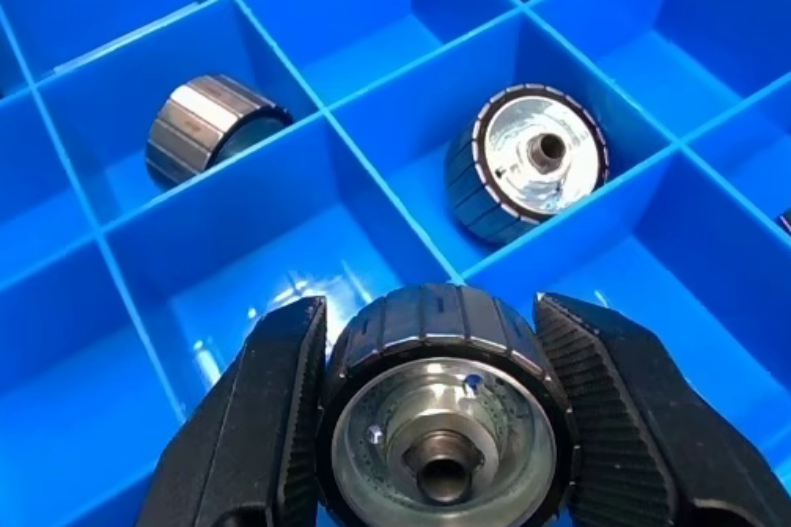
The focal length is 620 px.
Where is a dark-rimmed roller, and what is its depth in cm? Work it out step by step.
Pixel: (439, 442)
Edges: (320, 424), (573, 424)
Span in pixels = 573 - 320 = 253 px
Real span ≈ 3.2 cm
Distance = focal length · real span / span in pixels = 620 · 3.2 / 253 = 7.8 cm
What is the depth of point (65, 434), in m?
0.143
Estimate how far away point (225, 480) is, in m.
0.061
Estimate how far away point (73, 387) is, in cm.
14.8
